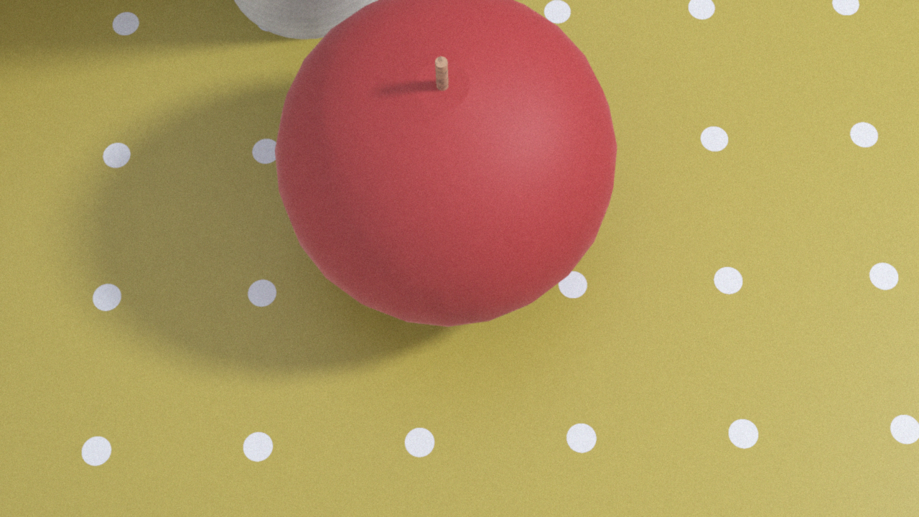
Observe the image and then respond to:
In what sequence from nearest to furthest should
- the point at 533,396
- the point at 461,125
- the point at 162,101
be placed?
the point at 461,125, the point at 533,396, the point at 162,101

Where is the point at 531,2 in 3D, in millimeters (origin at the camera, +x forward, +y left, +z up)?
(365, -20, 70)

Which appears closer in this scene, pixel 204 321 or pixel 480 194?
pixel 480 194

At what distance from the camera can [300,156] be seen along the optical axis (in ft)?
0.938

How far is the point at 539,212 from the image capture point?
0.917 ft

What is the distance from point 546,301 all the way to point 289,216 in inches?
2.88

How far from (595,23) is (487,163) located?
0.343 ft

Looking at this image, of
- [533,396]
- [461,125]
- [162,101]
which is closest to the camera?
[461,125]

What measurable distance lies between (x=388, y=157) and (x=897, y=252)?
14.4cm

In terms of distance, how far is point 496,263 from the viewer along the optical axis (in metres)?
0.282

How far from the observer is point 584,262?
33.9 cm

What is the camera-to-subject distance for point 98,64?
36.0cm

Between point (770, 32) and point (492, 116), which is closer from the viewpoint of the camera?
point (492, 116)

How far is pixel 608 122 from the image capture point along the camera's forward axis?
0.296 metres

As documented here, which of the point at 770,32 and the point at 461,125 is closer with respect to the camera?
the point at 461,125

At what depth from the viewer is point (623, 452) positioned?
12.70 inches

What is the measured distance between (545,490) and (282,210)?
0.323 feet

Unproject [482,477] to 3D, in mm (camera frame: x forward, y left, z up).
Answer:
(321, -5, -53)

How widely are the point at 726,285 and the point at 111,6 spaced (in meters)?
0.183

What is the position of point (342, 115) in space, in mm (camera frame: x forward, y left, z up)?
(279, 24, 30)

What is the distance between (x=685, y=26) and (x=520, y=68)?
98 mm

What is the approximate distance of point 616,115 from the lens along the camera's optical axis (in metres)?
0.353

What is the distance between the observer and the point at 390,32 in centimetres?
28.4
